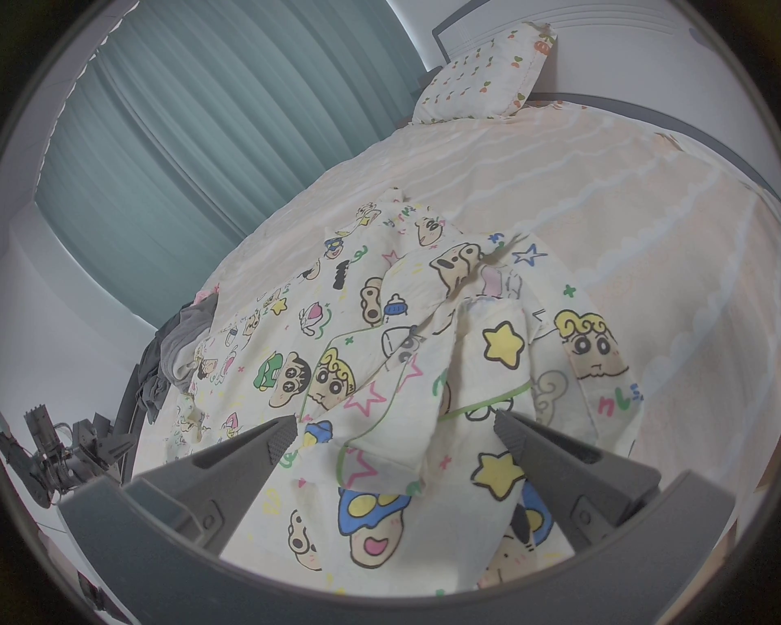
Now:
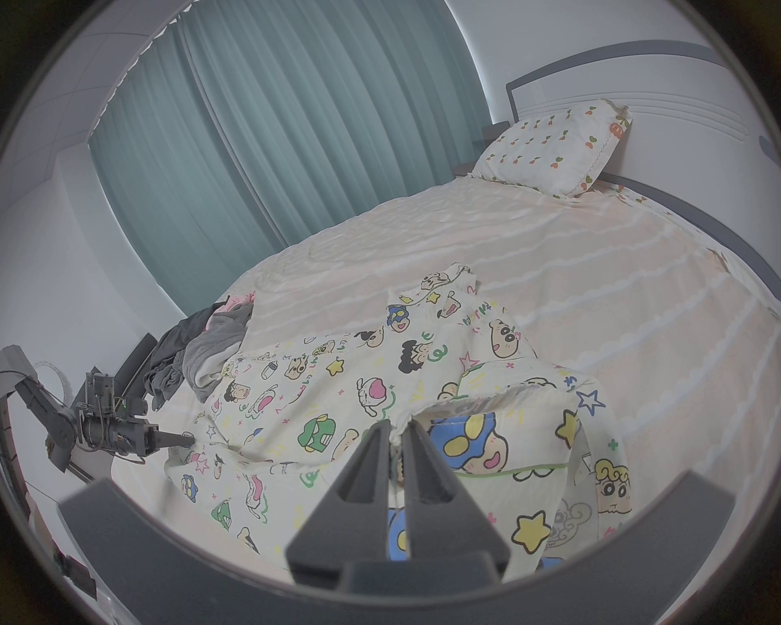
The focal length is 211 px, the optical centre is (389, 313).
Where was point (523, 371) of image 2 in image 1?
[445, 246]
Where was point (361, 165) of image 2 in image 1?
[302, 139]
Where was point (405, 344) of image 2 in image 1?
[339, 266]
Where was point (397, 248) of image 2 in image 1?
[338, 198]
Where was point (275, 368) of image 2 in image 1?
[235, 332]
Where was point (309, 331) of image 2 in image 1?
[263, 292]
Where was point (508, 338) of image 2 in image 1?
[432, 228]
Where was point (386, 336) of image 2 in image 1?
[322, 266]
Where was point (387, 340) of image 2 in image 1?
[324, 268]
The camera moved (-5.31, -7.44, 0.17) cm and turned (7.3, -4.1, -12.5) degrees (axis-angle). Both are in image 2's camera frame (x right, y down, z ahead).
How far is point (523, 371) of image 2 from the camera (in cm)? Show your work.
Match in image 1: (445, 246)
Lens distortion: too large to triangulate
Depth: about 16.7 cm
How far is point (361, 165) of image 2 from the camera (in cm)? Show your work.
Match in image 1: (302, 139)
Lens distortion: too large to triangulate
Depth: about 119.8 cm
